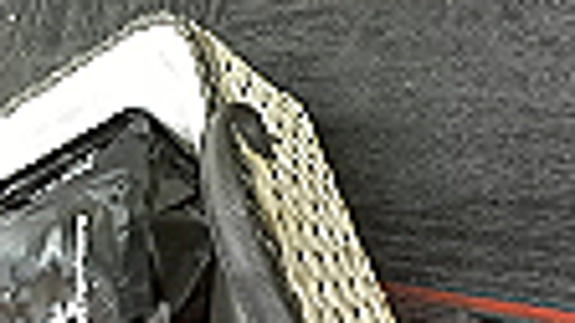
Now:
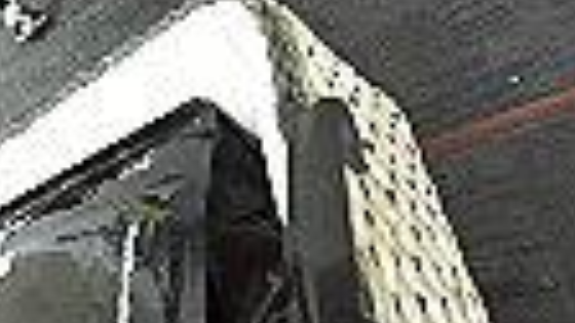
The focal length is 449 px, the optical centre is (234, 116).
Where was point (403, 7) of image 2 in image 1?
[519, 64]
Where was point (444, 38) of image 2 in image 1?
[570, 145]
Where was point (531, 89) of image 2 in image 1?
out of view
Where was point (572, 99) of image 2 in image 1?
out of view
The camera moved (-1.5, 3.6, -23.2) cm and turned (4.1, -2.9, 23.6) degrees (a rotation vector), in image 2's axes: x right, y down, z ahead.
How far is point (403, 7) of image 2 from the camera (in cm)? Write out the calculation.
Same point in image 1: (519, 64)
Lens distortion: small
Corrected for the turn = (519, 64) rotated by (-4.1, 2.9, -23.6) degrees = (507, -22)
Disparity in x = 507 - 403 = 104 px
Pixels from centre = 507 - 234 = 273 px
Depth = (focal length * move right - pixels from centre * move ahead) / disparity = (449 * (-1.5) - 273 * (-23.2)) / 104 = (-673.5 - (-6333.6)) / 104 = 5660.1 / 104 = 54.4 cm
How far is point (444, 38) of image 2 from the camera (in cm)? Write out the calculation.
Same point in image 1: (570, 145)
Lens distortion: small
Corrected for the turn = (570, 145) rotated by (-4.1, 2.9, -23.6) degrees = (594, 31)
Disparity in x = 594 - 444 = 150 px
Pixels from centre = 594 - 234 = 360 px
Depth = (focal length * move right - pixels from centre * move ahead) / disparity = (449 * (-1.5) - 360 * (-23.2)) / 150 = (-673.5 - (-8352)) / 150 = 7678.5 / 150 = 51.2 cm
